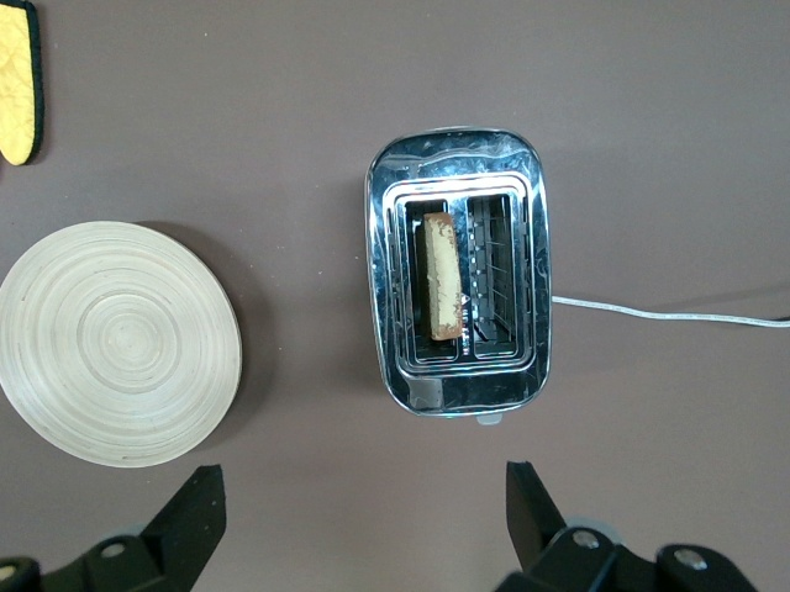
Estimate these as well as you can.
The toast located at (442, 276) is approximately 1.0 inches in width.
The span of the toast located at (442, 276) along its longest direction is 4.0 inches.
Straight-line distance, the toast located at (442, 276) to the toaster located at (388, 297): 2.4 inches.
